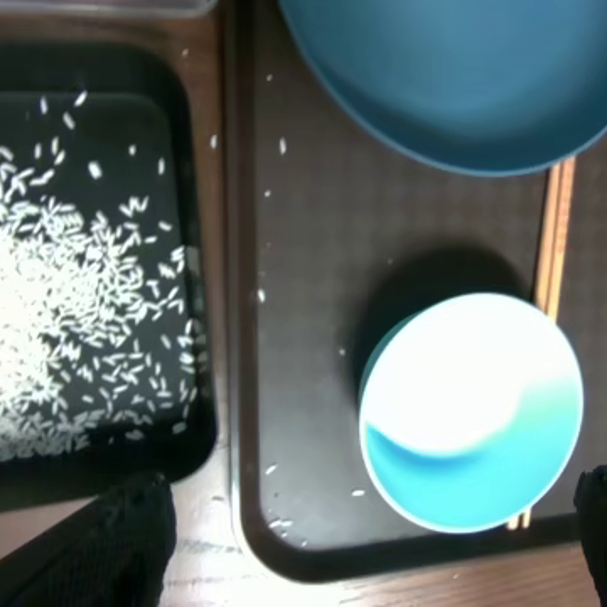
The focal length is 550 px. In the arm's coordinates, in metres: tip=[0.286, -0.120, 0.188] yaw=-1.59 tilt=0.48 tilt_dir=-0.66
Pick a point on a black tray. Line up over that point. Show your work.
Black tray: pixel (370, 235)
Where the gripper would land: (256, 341)
Error right in the image ≈ 0.059 m
Error up in the image ≈ 0.055 m
Image right, in the arm's axes = (cos(yaw), sin(yaw)) = (cos(-1.59), sin(-1.59)) = (-0.019, -1.000)
Image up, in the arm's axes = (-sin(yaw), cos(yaw)) = (1.000, -0.019)
Move = error right × image right + error up × image up = 0.059 × (-0.019, -1.000) + 0.055 × (1.000, -0.019) = (0.054, -0.060) m
Goal = tip + move = (0.286, -0.120) + (0.054, -0.060) = (0.340, -0.180) m
Distance to move = √(0.054² + (-0.060)²) = 0.081 m
Lined up before moving (within 0.02 m)? 0.081 ≥ 0.02, so no
